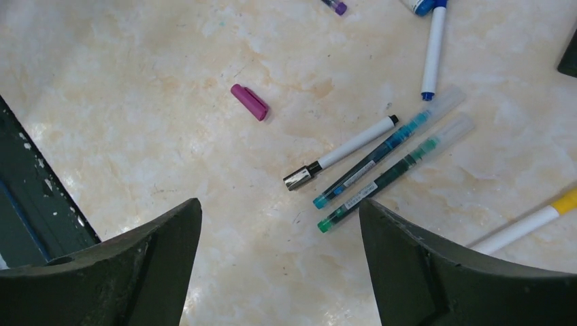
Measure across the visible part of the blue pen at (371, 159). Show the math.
Real span ≈ 14.3 cm
Edge pixels: (315, 204), (461, 89)
Apparent span = √((461 − 315)² + (204 − 89)²) = 186 px
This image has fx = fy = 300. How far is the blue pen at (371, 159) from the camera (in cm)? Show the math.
Depth = focal length × real span ÷ apparent span = 300 × 14.3 ÷ 186 = 23.1 cm
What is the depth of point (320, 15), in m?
0.26
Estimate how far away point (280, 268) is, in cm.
25.9
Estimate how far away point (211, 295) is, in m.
0.28
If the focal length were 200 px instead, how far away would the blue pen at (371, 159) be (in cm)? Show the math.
Depth = focal length × real span ÷ apparent span = 200 × 14.3 ÷ 186 = 15.4 cm
